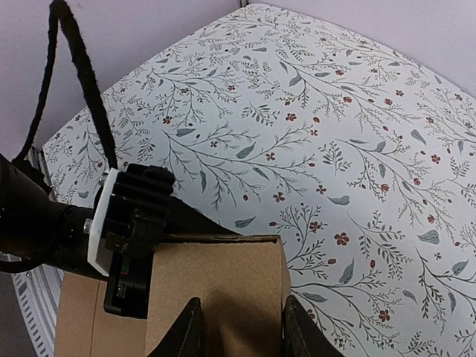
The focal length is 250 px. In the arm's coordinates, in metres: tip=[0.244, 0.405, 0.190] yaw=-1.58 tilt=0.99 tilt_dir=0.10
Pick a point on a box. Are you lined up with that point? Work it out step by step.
Box: at (236, 273)
Going straight down, the gripper lands at: (242, 307)
Offset right in the picture ≈ -0.001 m
Offset up in the picture ≈ 0.014 m
Picture right, in the arm's axes = (cos(yaw), sin(yaw)) = (cos(-1.58), sin(-1.58)) = (-0.009, -1.000)
Picture up, in the arm's axes = (-sin(yaw), cos(yaw)) = (1.000, -0.009)
Move = offset right × picture right + offset up × picture up = -0.001 × (-0.009, -1.000) + 0.014 × (1.000, -0.009) = (0.014, 0.001) m
New position = tip + move = (0.244, 0.405) + (0.014, 0.001) = (0.258, 0.406) m
Distance to move = √(0.014² + 0.001²) = 0.014 m
Lined up (within 0.02 m)? 0.014 < 0.02, so yes
